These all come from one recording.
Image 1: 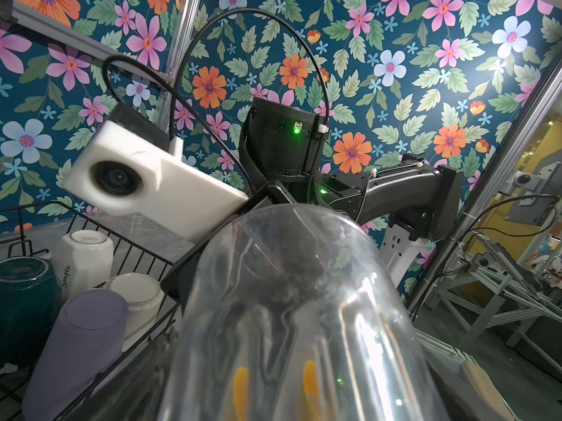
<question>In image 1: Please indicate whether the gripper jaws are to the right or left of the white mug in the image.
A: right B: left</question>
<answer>A</answer>
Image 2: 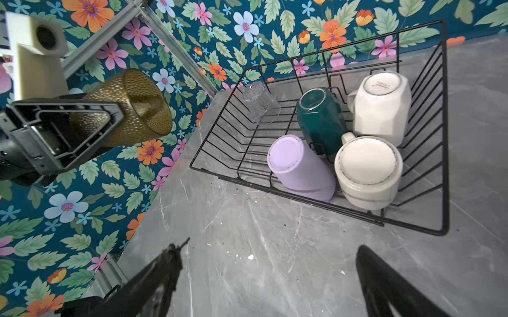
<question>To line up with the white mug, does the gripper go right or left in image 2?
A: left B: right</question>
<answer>B</answer>
